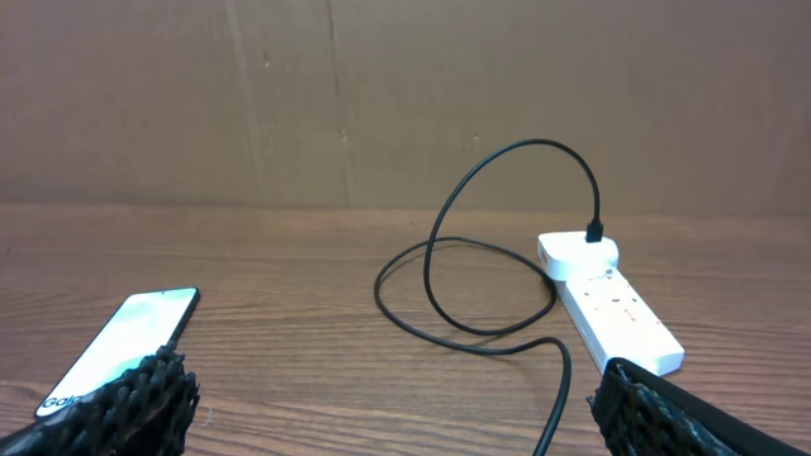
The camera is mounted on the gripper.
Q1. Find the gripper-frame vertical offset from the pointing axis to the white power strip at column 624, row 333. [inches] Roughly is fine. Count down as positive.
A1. 6

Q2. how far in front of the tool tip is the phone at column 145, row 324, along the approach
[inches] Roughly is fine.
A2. 10

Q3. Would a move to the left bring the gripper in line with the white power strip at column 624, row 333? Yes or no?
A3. no

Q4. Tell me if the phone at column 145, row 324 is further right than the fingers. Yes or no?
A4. no

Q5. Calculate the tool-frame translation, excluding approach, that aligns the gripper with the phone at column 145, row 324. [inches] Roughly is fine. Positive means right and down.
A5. [-10, 7]

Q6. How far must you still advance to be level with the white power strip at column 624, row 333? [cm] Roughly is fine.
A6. 19

